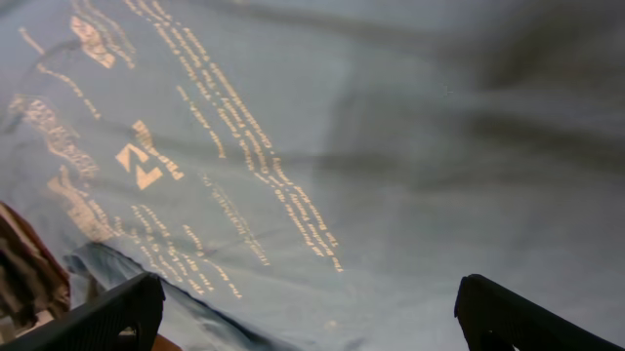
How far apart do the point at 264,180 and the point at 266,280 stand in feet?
0.313

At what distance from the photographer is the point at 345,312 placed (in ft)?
0.764

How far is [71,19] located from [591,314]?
36.2cm

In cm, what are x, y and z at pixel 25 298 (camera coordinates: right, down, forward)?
(-41.3, 18.2, 45.7)

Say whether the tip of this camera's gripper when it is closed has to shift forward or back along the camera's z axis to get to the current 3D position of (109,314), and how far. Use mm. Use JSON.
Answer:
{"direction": "back", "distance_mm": 24}

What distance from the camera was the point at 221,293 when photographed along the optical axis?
300mm

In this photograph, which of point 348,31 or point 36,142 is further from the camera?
point 36,142

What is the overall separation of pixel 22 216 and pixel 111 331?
0.520 metres

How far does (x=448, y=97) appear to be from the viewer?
14.0cm

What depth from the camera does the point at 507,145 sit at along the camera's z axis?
0.138 metres

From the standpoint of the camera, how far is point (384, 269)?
0.654 ft

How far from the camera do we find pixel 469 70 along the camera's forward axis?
0.132 meters

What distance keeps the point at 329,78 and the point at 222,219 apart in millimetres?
145

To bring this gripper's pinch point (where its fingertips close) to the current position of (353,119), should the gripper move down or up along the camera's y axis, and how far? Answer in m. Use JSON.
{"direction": "up", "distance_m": 0.063}

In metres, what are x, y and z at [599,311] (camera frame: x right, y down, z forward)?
(0.140, 0.067, 0.152)

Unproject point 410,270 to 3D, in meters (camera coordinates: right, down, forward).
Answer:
(0.061, 0.058, 0.190)

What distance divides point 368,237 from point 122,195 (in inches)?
9.41

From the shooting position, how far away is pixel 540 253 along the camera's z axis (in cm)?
15.2

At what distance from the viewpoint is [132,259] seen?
35.1cm

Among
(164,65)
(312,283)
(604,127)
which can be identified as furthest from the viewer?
(312,283)

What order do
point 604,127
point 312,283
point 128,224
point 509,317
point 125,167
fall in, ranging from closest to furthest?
point 509,317
point 604,127
point 312,283
point 125,167
point 128,224

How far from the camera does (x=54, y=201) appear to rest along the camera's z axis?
0.373 meters

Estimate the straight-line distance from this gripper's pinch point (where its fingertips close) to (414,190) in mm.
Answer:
94

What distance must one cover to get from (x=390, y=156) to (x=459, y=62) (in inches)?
2.12

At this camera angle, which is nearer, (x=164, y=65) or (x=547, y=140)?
(x=547, y=140)

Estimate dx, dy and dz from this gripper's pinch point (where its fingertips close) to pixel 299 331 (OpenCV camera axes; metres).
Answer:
(-0.009, 0.101, 0.178)

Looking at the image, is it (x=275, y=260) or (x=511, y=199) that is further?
(x=275, y=260)
